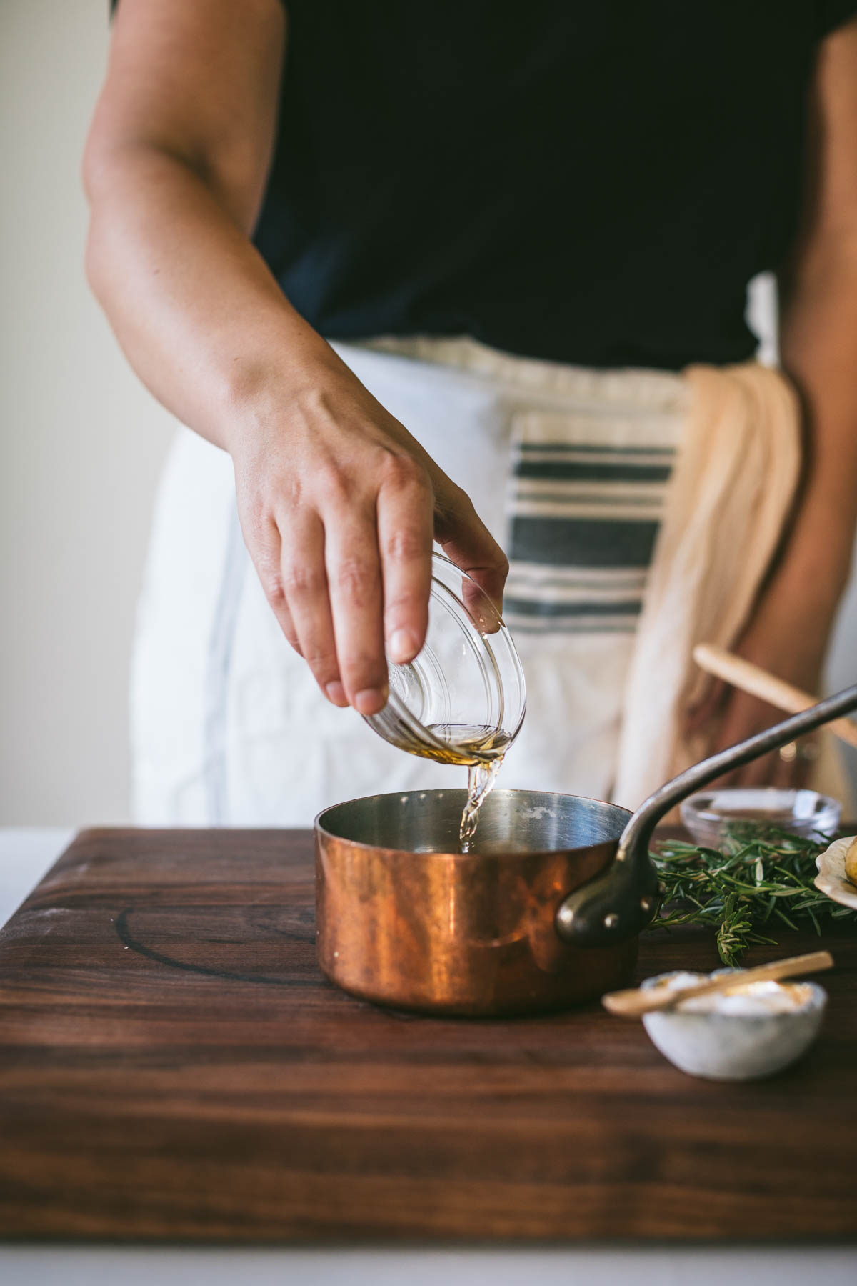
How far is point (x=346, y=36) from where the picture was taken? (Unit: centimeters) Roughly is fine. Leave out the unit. 112
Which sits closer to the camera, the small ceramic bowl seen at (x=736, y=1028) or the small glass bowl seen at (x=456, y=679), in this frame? small ceramic bowl
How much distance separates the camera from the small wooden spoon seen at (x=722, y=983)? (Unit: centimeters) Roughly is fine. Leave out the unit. 66
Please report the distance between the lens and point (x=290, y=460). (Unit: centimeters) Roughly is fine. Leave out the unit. 71
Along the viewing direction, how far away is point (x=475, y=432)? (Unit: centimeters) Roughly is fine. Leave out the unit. 114
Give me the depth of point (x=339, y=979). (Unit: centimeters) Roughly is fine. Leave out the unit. 72
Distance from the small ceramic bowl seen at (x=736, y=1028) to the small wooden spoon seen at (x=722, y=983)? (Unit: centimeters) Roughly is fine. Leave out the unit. 3
